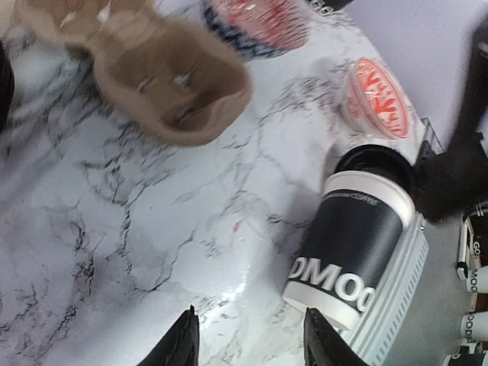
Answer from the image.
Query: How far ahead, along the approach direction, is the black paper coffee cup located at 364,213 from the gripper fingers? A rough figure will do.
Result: 4 in
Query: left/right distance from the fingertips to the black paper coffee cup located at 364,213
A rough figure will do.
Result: 3 in to the right
